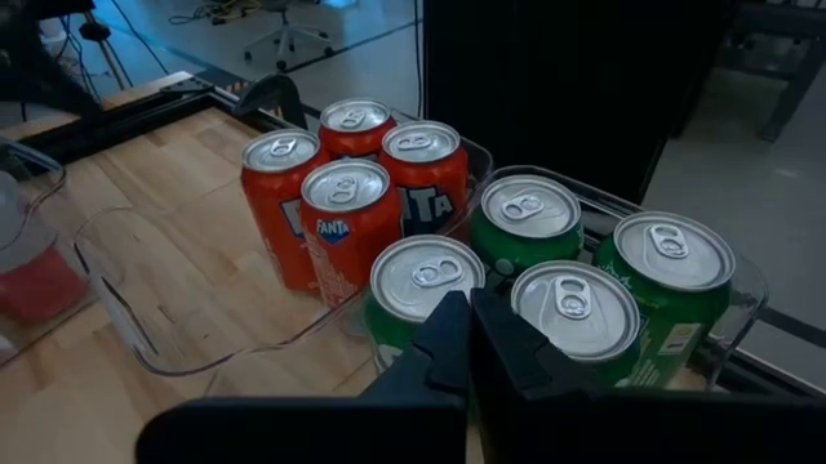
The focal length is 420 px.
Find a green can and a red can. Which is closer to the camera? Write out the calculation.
Green can: pixel (664, 253), depth ≈ 20.8 cm
Red can: pixel (351, 204), depth ≈ 24.8 cm
Depths: 20.8 < 24.8
Answer: green can
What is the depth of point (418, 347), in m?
0.071
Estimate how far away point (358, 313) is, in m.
0.287
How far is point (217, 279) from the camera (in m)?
0.378
